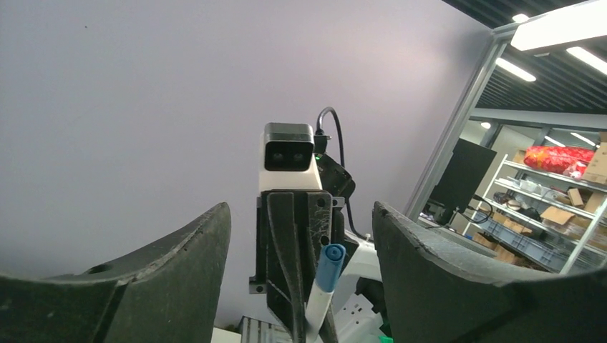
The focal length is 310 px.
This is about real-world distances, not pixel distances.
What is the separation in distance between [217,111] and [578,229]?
4.091 meters

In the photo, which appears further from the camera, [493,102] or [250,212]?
[493,102]

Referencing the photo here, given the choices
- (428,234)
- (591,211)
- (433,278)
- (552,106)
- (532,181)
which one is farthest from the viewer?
(552,106)

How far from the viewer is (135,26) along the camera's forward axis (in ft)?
2.094

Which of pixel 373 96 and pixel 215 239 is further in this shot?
pixel 373 96

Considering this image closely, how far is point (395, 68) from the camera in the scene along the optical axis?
0.732 metres

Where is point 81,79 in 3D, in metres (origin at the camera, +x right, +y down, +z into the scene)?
(-0.477, -0.199, 0.649)

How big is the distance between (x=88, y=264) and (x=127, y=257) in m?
0.833

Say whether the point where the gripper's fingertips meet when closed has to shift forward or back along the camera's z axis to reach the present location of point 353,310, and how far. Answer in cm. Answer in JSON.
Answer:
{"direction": "forward", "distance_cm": 39.8}

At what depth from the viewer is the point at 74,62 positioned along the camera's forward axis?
2.098ft

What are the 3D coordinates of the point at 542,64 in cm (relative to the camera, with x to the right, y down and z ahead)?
(257.8, -117.4, 330.0)

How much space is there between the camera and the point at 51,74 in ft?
2.097

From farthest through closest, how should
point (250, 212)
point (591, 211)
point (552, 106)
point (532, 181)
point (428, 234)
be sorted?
point (552, 106) > point (532, 181) > point (591, 211) > point (250, 212) > point (428, 234)

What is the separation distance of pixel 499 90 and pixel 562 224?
6.153ft

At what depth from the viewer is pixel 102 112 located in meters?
0.670

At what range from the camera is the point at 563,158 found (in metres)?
3.609

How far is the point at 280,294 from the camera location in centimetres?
25.4

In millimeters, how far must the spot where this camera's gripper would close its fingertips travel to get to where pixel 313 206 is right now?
112

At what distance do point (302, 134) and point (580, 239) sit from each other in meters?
4.203

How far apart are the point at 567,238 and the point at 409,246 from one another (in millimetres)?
4316

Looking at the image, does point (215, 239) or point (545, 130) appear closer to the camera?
point (215, 239)

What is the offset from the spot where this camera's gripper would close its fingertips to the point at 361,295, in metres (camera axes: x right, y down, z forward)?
(0.104, 0.205, 0.405)

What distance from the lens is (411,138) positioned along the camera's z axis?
30.84 inches

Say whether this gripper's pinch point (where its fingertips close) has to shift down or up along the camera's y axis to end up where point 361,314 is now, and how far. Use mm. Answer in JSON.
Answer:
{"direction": "down", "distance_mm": 232}

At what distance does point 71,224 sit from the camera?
713 millimetres

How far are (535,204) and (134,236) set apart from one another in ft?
14.308

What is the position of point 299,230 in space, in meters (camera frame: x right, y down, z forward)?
(-0.005, 0.048, 0.254)
